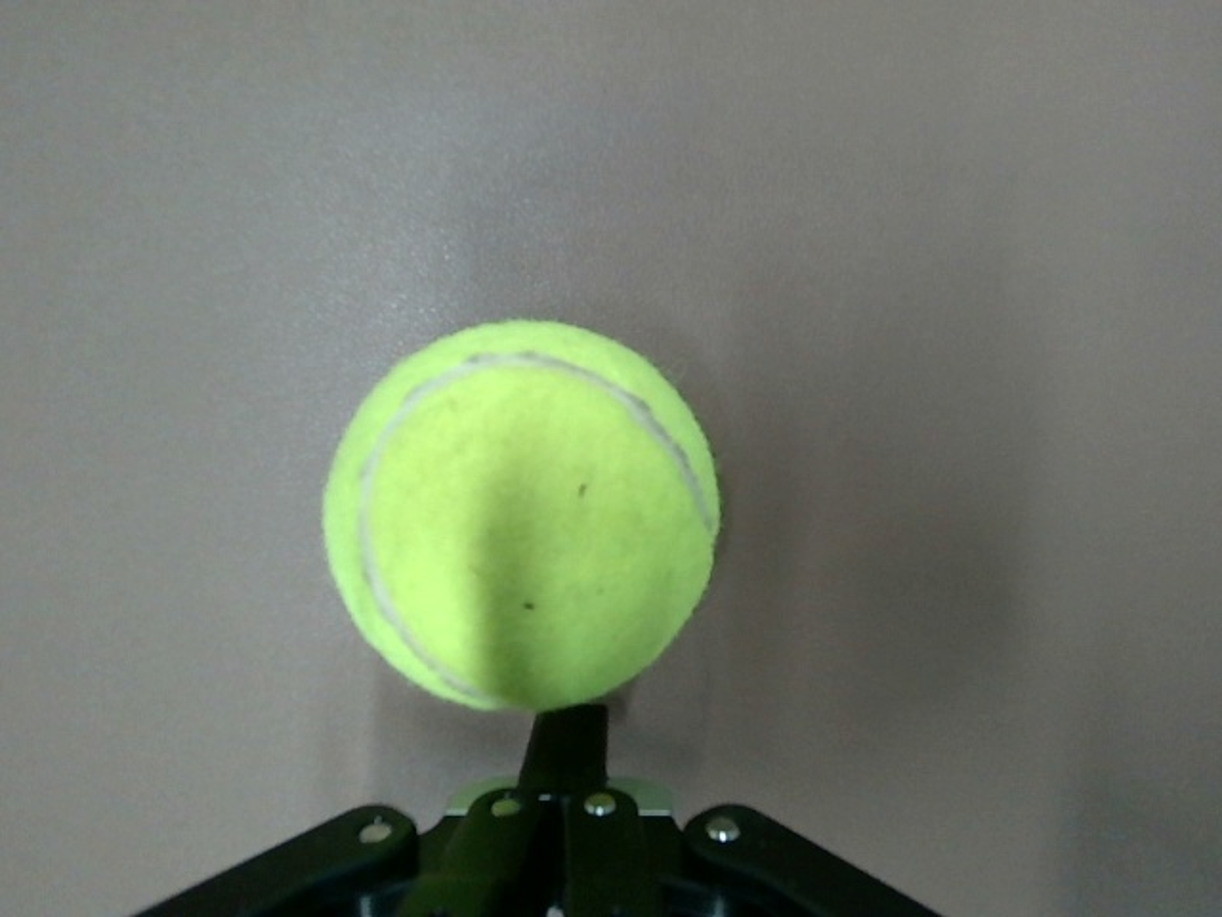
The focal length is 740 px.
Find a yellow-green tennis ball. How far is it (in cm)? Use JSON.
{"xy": [524, 507], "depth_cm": 10.2}
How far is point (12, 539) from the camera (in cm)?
14.9
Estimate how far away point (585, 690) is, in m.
0.114
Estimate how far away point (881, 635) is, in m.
0.155
